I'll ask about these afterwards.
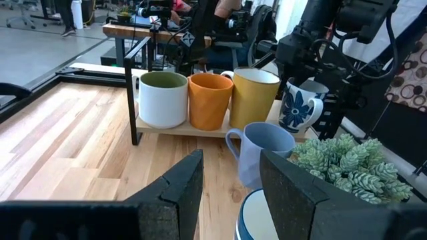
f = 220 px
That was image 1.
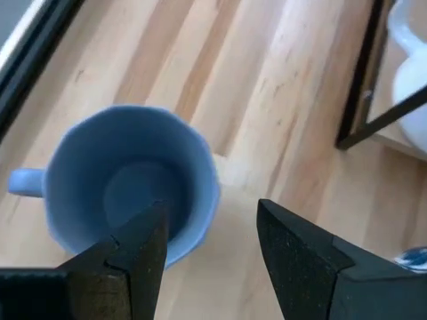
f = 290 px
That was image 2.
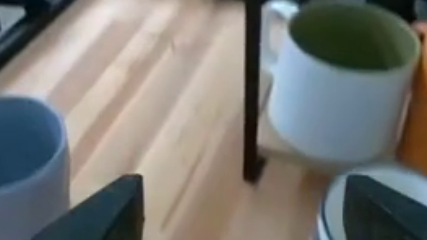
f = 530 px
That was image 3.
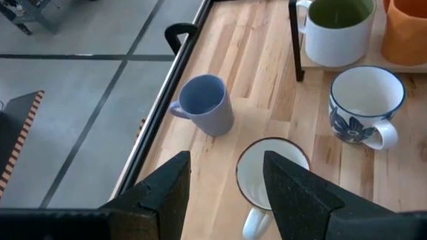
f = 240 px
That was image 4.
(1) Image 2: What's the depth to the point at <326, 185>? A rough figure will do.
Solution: 10 inches
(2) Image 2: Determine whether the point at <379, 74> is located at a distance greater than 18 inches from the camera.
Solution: nope
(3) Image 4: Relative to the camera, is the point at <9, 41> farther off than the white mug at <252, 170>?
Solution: yep
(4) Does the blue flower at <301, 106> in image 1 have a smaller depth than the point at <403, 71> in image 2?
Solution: nope
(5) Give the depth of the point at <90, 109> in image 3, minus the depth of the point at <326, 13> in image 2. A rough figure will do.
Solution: 8 inches
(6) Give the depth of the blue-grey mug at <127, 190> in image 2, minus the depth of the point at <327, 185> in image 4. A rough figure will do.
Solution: 5 inches
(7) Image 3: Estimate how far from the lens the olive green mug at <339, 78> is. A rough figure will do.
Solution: 14 inches
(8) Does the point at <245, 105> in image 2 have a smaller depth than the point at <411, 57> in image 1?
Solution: yep
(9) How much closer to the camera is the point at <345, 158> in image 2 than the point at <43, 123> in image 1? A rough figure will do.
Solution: 8 inches
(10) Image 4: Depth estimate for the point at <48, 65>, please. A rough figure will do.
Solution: 103 inches
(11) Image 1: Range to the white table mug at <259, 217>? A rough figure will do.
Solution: 9 inches
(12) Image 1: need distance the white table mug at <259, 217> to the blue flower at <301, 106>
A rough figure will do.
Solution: 12 inches
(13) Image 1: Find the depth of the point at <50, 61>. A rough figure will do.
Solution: 122 inches
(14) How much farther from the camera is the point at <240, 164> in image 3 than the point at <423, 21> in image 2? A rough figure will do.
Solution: 8 inches
